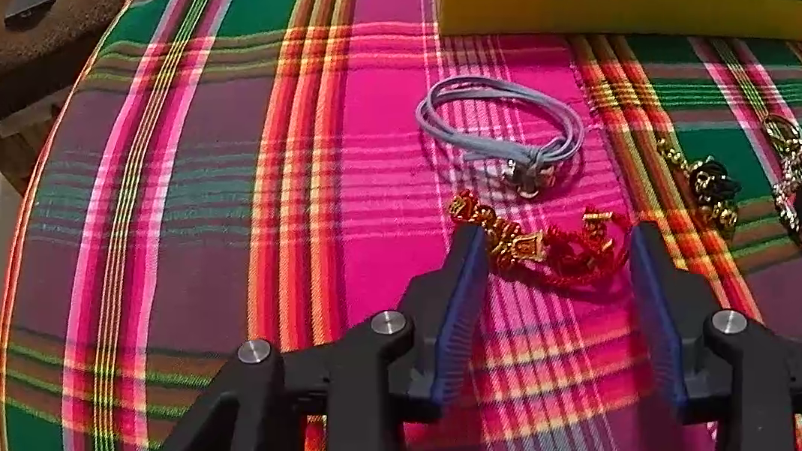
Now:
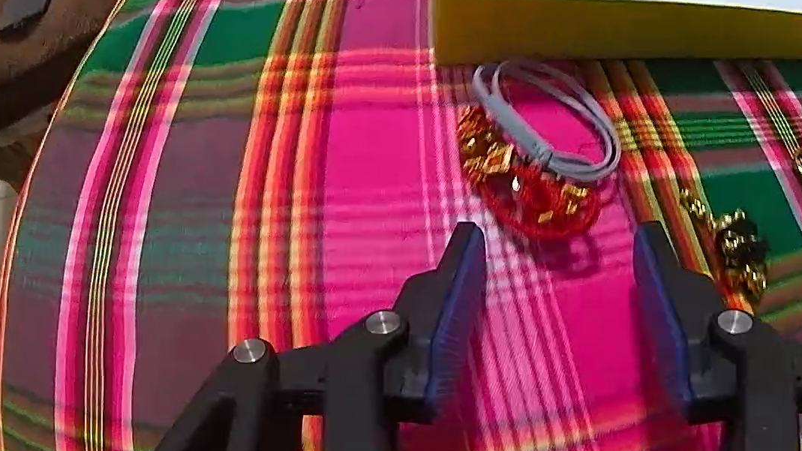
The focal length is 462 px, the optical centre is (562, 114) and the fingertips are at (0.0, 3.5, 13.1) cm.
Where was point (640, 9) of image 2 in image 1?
out of view
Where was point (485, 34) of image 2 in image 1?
[484, 9]
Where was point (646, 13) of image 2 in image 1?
out of view
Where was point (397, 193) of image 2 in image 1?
[407, 138]
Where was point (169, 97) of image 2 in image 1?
[195, 63]
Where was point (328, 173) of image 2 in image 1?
[345, 121]
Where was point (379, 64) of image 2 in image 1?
[389, 34]
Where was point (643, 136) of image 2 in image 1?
[623, 95]
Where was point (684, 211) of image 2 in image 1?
[661, 158]
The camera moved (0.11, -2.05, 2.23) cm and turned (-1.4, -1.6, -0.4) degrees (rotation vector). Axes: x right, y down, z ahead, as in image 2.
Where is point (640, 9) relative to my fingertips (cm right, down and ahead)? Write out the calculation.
Same point in image 1: out of view, so can't triangulate
Depth by eye ≈ 17.3 cm
Right of the camera = (x - centre x) * depth / focal length = (640 - 562) * 17.3 / 462 = 2.9 cm
Down from the camera = (y - centre y) * depth / focal length = (9 - 114) * 17.3 / 462 = -3.9 cm
Offset = (right, down, depth) - fingertips = (2.9, -3.9, 17.3) - (0.0, 3.5, 13.1) = (2.9, -7.4, 4.2) cm
Is that point where the fingertips would close? no
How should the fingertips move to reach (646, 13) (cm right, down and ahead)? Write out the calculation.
Same point in image 1: out of view, so can't triangulate
Depth by eye ≈ 17.5 cm
Right of the camera = (x - centre x) * depth / focal length = (646 - 562) * 17.5 / 462 = 3.2 cm
Down from the camera = (y - centre y) * depth / focal length = (13 - 114) * 17.5 / 462 = -3.8 cm
Offset = (right, down, depth) - fingertips = (3.2, -3.8, 17.5) - (0.0, 3.5, 13.1) = (3.2, -7.3, 4.4) cm
Is that point where the fingertips would close? no
